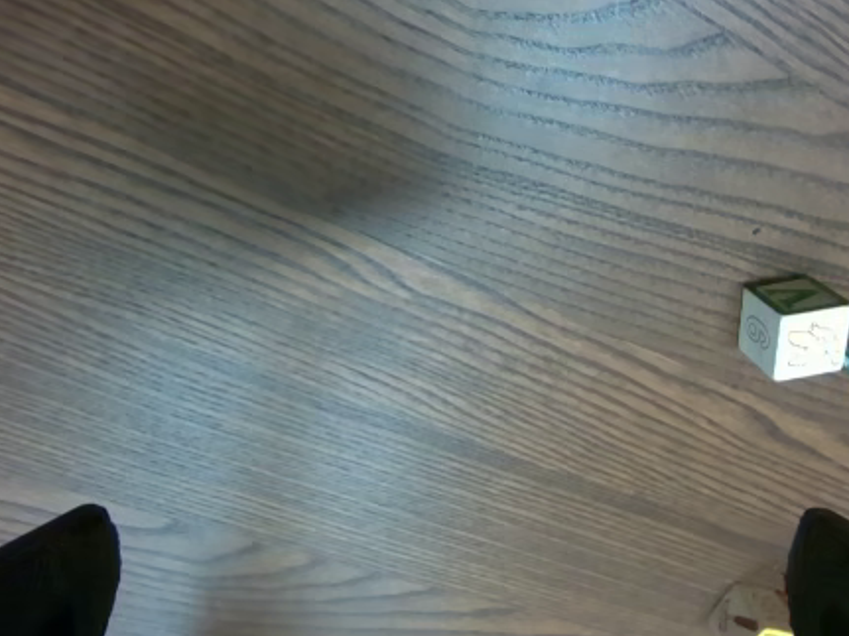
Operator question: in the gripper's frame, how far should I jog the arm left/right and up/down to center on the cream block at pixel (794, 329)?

Right: 13.7 centimetres, down: 4.1 centimetres.

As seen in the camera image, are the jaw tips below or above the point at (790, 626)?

Above.

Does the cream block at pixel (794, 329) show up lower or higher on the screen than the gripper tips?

Higher.

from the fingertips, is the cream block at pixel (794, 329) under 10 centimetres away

No.

